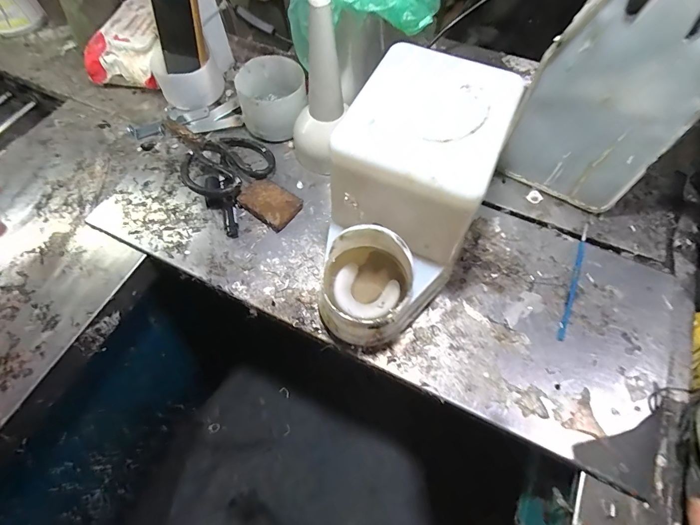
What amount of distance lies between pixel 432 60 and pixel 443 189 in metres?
0.143

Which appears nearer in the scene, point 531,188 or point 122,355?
point 531,188

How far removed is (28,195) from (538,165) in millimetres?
661

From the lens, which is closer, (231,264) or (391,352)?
(391,352)

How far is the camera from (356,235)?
33.9 cm

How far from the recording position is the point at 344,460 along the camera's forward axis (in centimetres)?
49.5

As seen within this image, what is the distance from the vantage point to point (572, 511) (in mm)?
315

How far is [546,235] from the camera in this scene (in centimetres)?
43.0

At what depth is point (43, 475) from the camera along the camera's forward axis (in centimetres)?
48.9

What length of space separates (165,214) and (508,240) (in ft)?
1.369

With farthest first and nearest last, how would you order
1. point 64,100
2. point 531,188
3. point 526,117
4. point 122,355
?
point 64,100, point 122,355, point 531,188, point 526,117

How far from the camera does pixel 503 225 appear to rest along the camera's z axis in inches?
16.98

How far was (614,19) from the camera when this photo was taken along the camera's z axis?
0.297m

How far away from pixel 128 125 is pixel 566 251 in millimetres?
619

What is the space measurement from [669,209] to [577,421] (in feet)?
0.997

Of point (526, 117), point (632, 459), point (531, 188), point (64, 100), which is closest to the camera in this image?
point (632, 459)

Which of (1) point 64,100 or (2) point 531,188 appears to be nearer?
(2) point 531,188

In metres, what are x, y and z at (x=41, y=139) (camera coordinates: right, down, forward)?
(-0.467, -0.186, 0.542)

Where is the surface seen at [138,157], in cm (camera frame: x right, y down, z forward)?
(-28.7, -14.2, 48.6)

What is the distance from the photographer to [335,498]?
1.516ft

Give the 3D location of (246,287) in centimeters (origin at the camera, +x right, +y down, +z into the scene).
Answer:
(-11.6, 2.8, 40.0)

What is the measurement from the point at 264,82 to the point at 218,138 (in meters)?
0.100

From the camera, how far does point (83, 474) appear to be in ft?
1.847
